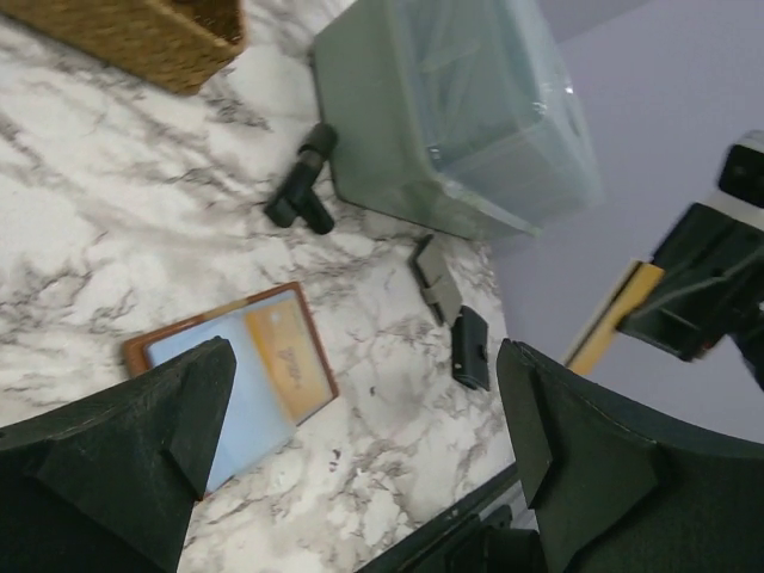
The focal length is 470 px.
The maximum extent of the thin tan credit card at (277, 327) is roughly 8.9 cm.
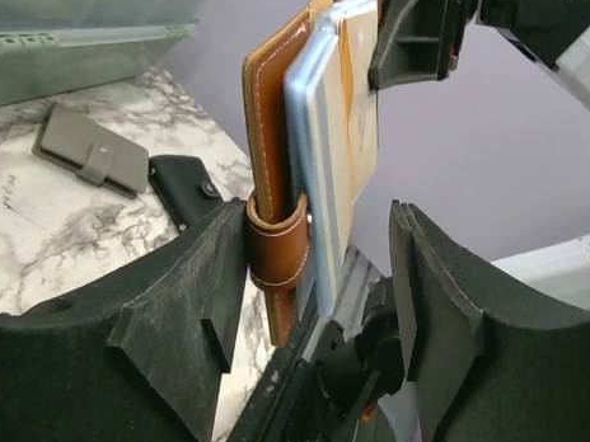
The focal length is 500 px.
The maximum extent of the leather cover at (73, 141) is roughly 10.5 cm.
